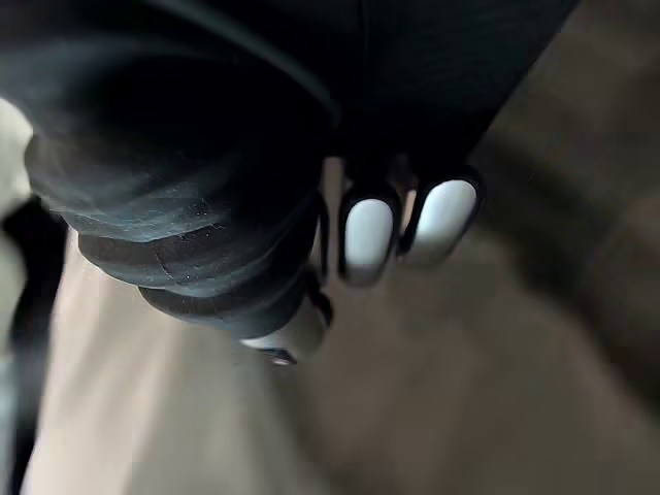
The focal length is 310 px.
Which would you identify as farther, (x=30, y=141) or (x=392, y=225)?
(x=392, y=225)

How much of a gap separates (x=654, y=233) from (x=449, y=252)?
0.334 ft

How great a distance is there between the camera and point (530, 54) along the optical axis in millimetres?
65

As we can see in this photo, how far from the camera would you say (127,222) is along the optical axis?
54 mm

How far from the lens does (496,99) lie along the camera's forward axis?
0.234 feet

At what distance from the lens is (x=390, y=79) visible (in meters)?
0.066

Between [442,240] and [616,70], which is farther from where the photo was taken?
[616,70]

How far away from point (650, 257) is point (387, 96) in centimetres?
13.7

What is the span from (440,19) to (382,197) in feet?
0.116

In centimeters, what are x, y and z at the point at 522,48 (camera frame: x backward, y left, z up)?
(-6.3, -4.1, 4.3)

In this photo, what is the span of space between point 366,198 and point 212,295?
1.67 inches

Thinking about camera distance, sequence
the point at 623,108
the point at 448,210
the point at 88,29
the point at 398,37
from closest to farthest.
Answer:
the point at 88,29
the point at 398,37
the point at 448,210
the point at 623,108

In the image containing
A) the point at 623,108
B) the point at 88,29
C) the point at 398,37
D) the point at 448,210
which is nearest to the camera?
the point at 88,29

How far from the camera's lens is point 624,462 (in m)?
0.116

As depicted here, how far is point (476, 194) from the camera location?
7.8 cm

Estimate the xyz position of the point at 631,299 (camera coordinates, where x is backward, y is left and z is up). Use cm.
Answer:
(-12.7, -12.8, -1.6)

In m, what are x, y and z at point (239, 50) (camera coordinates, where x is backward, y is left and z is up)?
(-0.047, 0.012, 0.032)

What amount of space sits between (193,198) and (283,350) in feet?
0.194

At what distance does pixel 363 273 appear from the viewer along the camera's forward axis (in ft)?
0.316

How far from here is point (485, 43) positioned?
0.061 m

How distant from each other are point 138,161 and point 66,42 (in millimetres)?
15

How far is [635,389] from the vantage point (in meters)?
0.121

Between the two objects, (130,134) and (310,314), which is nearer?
(130,134)
